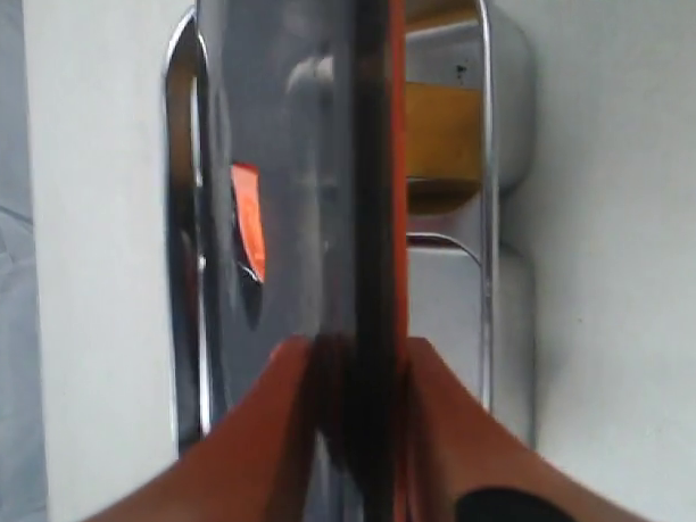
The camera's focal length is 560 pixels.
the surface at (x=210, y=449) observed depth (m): 0.078
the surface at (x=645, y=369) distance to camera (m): 0.185
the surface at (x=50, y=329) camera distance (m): 0.466
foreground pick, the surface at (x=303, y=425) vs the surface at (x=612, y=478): surface at (x=303, y=425)
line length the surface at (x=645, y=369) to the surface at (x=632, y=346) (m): 0.008
